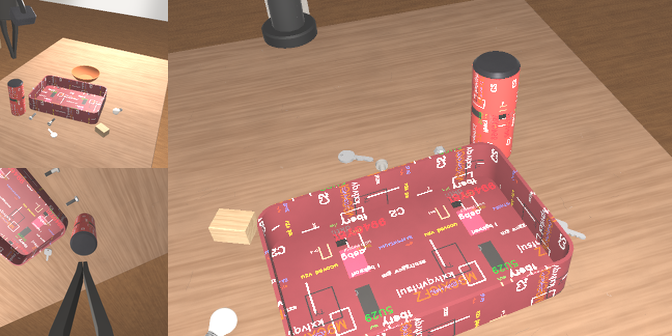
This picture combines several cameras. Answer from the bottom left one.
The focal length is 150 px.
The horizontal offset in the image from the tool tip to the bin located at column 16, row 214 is 174 mm to the left.
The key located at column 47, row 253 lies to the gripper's left.
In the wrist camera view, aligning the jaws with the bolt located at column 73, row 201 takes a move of 27 mm to the left and 36 mm up.
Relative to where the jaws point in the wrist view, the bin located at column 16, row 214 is 2 mm up.
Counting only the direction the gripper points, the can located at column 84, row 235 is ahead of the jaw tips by 102 mm.
